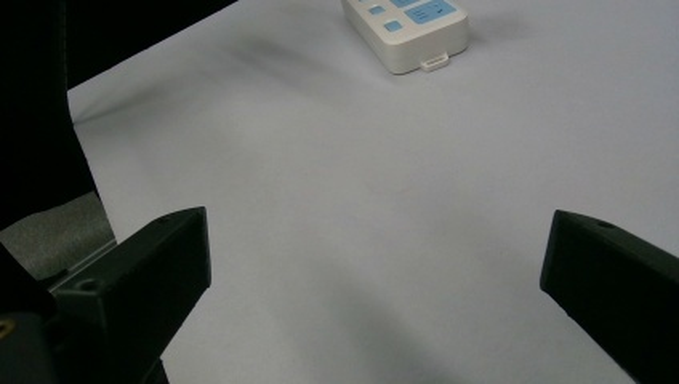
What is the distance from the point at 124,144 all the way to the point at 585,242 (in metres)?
0.380

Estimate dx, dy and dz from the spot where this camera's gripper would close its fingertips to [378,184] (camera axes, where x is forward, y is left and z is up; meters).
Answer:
(0.108, -0.016, 0.011)

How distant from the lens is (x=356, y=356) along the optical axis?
159mm

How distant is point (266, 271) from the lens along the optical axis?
20.2 centimetres

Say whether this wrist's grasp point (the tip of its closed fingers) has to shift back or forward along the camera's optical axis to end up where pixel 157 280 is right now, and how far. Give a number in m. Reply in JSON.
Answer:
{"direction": "back", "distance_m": 0.041}

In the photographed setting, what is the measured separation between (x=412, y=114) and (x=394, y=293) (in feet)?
0.448

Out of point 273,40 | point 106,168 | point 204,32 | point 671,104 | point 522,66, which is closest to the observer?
point 671,104

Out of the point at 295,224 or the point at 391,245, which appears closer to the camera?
the point at 391,245

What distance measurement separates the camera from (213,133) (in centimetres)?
30.9

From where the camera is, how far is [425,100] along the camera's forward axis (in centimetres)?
26.0

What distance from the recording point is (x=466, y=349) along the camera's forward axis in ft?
0.486

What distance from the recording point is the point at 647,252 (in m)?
0.063

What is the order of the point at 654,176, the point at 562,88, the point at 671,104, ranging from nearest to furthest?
the point at 654,176
the point at 671,104
the point at 562,88

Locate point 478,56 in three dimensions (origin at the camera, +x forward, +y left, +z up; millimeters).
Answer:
(276, -111, 108)

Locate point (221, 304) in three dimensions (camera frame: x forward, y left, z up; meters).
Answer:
(0.196, 0.066, -0.064)

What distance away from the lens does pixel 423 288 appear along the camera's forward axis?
0.170 m

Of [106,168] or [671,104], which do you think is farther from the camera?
[106,168]

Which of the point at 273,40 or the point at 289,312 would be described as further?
the point at 273,40

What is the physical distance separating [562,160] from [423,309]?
4.59 inches

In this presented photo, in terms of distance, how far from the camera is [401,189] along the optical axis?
0.213 meters

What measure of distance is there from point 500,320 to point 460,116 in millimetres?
140

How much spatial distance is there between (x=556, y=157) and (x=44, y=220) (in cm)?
132.6

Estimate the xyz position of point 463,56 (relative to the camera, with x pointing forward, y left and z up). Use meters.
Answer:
(0.282, -0.101, 0.110)

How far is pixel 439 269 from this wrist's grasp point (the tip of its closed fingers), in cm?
8.1

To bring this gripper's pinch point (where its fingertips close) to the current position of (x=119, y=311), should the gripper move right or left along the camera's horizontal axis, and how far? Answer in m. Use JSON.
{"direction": "left", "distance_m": 0.048}

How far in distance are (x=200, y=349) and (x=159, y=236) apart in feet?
0.430

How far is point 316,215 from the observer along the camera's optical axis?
21.8 cm
